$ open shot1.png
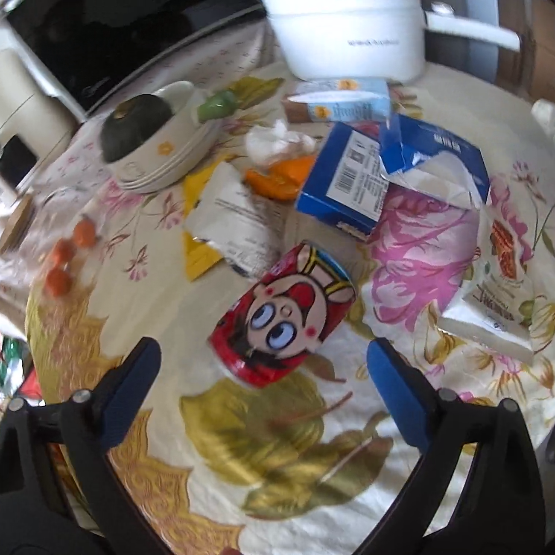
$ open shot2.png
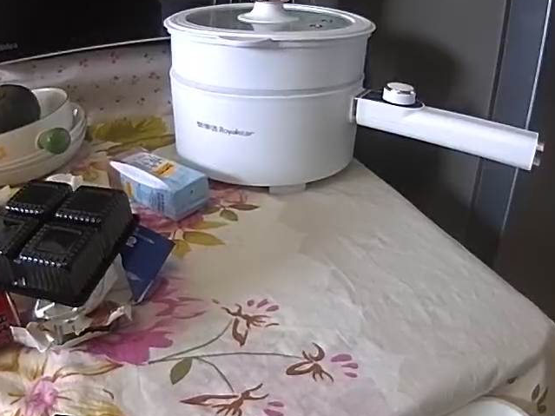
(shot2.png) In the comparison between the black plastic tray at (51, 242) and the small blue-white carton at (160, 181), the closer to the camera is the black plastic tray.
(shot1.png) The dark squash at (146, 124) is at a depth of 0.234 m.
